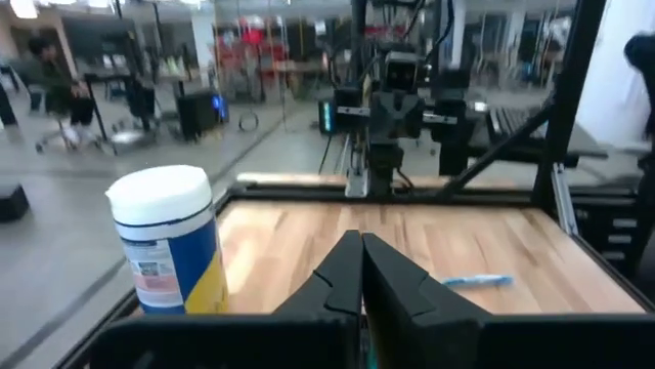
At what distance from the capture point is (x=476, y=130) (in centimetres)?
113.4

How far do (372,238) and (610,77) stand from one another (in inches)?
174.36

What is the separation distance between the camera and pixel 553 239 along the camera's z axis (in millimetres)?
635

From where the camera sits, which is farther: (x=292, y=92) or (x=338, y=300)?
(x=292, y=92)

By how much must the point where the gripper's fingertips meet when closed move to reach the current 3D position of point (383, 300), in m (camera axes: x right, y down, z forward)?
(0.002, 0.007, -0.032)

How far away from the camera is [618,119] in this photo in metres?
3.350

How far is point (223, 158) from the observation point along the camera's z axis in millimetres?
3712

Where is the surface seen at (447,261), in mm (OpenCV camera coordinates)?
(207, 130, 582)

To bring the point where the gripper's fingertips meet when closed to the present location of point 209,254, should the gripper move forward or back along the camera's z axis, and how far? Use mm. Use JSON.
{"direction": "forward", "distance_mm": 295}

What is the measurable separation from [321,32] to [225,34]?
129.6cm

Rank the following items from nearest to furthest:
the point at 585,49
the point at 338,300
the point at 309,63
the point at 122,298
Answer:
the point at 338,300 → the point at 122,298 → the point at 585,49 → the point at 309,63

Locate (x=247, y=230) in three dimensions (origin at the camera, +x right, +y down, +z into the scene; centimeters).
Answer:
(-17.5, 8.9, 69.8)

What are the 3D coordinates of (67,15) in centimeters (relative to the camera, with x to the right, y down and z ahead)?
(-271.1, -176.8, 337.6)

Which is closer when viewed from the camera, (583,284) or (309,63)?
(583,284)

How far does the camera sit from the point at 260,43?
4515 millimetres

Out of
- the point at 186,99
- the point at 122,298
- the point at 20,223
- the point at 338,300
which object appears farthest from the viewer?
the point at 186,99

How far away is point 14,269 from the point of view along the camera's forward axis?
2.067 metres

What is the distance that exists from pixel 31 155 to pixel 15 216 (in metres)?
1.935

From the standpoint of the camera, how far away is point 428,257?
23.46 inches

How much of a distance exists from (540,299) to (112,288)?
2129mm

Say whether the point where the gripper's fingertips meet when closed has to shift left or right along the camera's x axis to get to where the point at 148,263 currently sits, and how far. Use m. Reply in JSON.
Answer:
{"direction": "left", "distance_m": 0.216}

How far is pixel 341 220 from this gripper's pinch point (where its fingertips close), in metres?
0.619

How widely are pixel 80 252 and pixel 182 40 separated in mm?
3227

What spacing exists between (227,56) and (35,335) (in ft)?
12.748

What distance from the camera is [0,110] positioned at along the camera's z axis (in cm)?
425.9

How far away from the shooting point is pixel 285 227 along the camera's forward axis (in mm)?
708

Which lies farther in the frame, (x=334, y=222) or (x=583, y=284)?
(x=334, y=222)
